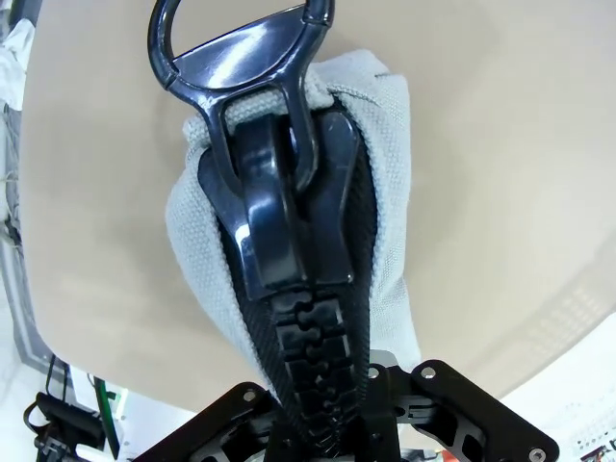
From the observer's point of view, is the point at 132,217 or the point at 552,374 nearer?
the point at 132,217

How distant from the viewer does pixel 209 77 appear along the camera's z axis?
6.3 cm

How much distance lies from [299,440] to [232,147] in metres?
0.073

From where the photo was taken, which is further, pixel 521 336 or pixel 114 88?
pixel 521 336

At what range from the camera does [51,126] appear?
128 millimetres

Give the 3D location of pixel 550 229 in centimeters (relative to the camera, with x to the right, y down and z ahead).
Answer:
(13.6, -0.4, 16.4)

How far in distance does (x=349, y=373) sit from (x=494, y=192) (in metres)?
0.124

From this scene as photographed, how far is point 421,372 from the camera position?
0.102 meters

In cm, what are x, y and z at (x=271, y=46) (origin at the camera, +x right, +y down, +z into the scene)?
(-0.7, -3.7, 6.0)

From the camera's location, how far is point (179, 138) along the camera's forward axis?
0.136 metres

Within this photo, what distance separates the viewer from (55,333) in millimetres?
231

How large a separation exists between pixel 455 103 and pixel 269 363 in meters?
0.119

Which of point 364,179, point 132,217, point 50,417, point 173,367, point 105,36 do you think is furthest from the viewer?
point 50,417

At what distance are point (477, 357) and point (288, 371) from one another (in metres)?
0.227

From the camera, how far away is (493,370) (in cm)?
25.6

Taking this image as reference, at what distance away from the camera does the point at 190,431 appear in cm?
8.3

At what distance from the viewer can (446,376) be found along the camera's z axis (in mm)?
98

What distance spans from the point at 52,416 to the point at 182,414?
1.754 metres

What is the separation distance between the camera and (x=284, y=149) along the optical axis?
0.065 m

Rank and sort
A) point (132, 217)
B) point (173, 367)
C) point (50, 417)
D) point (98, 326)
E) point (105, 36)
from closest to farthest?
point (105, 36) < point (132, 217) < point (98, 326) < point (173, 367) < point (50, 417)

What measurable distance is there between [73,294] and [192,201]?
191 millimetres

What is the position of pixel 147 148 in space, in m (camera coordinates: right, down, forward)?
(-0.071, -0.039, 0.139)

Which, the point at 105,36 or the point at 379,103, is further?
the point at 105,36
